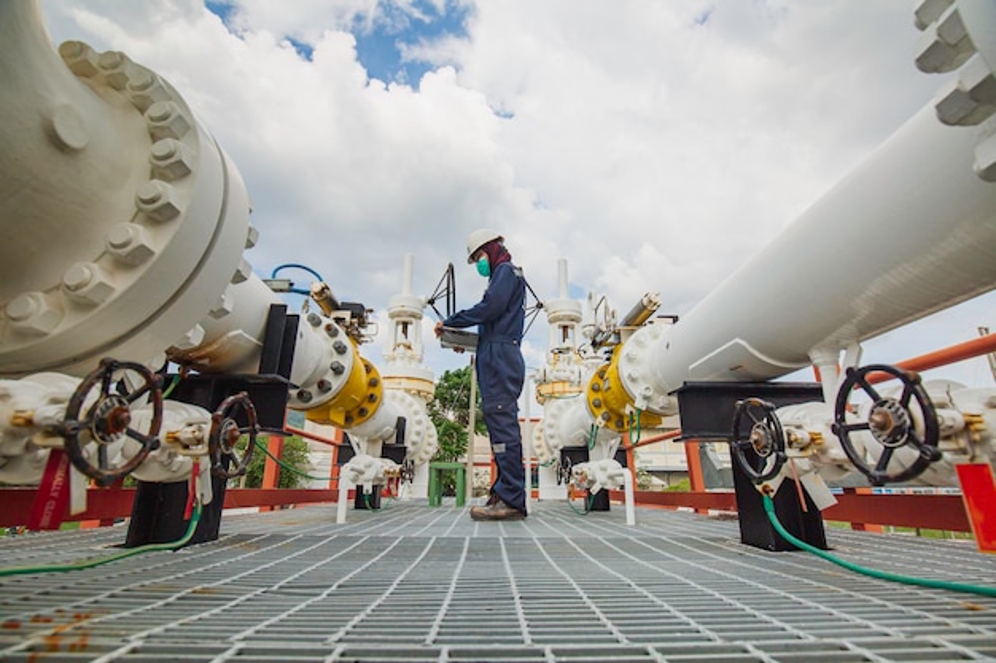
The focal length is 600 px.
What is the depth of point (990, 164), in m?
1.294
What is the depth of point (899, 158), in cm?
161.1
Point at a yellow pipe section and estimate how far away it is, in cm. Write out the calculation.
Position in the image: (352, 396)
Edge pixels: (326, 425), (376, 368)
Apparent span = sqrt((376 - 326)^2 + (425 - 368)^2) = 76 px
Actual span ≈ 47.9 cm
Depth = focal length * actual span / apparent span = 600 * 47.9 / 76 = 378.2 cm
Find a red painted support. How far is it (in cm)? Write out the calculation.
Position in the image: (272, 465)
Edge pixels: (266, 509), (276, 436)
Apparent span = sqrt((276 - 266)^2 + (509 - 436)^2) = 74 px
Actual span ≈ 58.3 cm
Depth = focal length * actual span / apparent span = 600 * 58.3 / 74 = 472.7 cm
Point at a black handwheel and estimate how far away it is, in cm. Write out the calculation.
Position in the image: (112, 417)
Edge pixels: (86, 474), (134, 364)
Apparent span = sqrt((134 - 86)^2 + (474 - 364)^2) = 120 px
Actual span ≈ 27.9 cm
Depth = focal length * actual span / apparent span = 600 * 27.9 / 120 = 139.5 cm
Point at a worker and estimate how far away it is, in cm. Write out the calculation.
Position in the image: (497, 369)
Edge pixels: (487, 229), (506, 519)
Apparent span = sqrt((506 - 487)^2 + (519 - 229)^2) = 291 px
Actual span ≈ 175.8 cm
Depth = focal length * actual span / apparent span = 600 * 175.8 / 291 = 362.5 cm
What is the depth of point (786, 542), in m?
2.206
